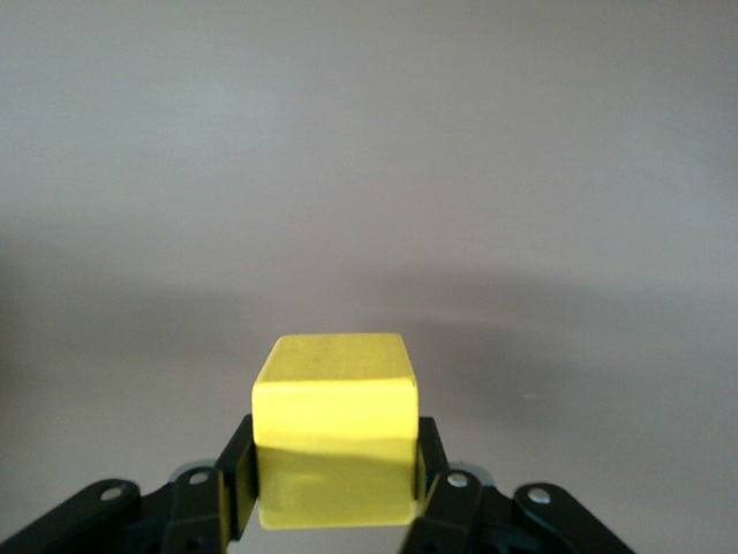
Query: Do you know how wide the block located at [333, 433] is? Round it. Reply in plain English.
Result: 5 centimetres, roughly.
Query: What is the depth value of the block located at [333, 433]? Round it. Reply in plain English.
Result: I'd say 13 centimetres.
